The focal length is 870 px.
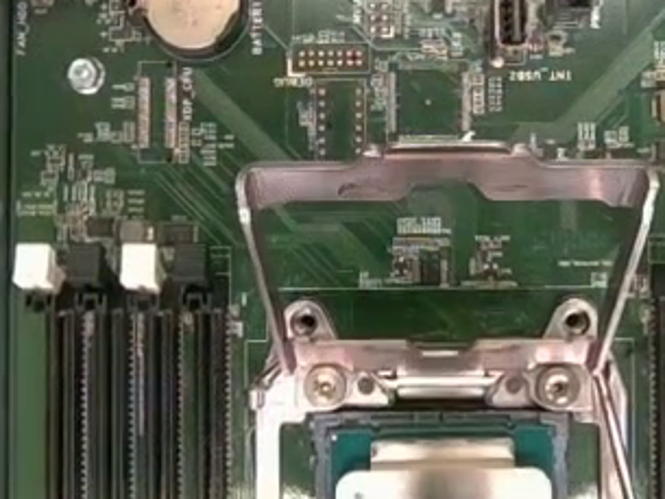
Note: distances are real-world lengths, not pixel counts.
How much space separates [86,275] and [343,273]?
0.165 feet

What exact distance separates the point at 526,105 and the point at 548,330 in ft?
0.15

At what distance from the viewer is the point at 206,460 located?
0.18 m

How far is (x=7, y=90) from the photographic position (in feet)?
0.61

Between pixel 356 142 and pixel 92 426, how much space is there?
0.08 m

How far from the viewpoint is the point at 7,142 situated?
0.614 ft

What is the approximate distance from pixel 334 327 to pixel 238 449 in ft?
0.10

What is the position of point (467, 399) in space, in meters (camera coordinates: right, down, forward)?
(0.027, 0.030, 0.174)

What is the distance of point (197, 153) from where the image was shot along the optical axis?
0.601 ft

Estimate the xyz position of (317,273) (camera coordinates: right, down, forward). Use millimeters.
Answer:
(-3, 5, 181)

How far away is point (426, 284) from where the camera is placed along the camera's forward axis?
178mm

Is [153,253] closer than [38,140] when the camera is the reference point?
Yes

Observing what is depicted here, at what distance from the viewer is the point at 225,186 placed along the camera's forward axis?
7.18 inches

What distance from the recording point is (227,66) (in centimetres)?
18.2

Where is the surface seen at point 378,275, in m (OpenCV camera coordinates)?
(0.010, 0.005, 0.180)

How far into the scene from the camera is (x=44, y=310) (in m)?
0.17

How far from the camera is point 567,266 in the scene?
17.6 cm

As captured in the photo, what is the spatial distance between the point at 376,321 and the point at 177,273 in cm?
4.1
